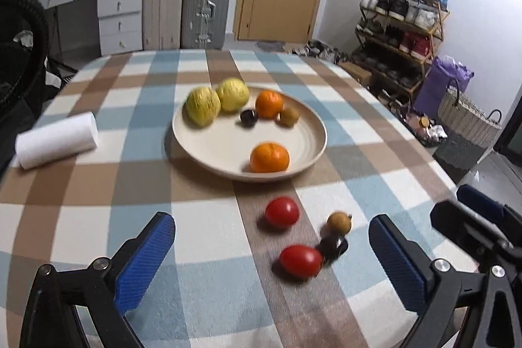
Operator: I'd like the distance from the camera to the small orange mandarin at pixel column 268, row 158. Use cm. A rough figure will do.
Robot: About 27 cm.
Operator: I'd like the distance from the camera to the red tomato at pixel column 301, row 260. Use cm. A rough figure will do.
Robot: About 19 cm.
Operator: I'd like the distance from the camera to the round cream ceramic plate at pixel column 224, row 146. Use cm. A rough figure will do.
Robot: About 32 cm.
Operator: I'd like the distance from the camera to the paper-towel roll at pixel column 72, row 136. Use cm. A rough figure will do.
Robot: About 23 cm.
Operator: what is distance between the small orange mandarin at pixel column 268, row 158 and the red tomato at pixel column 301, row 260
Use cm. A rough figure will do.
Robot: About 12 cm.
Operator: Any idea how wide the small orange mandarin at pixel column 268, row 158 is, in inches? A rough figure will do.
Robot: About 2 in.
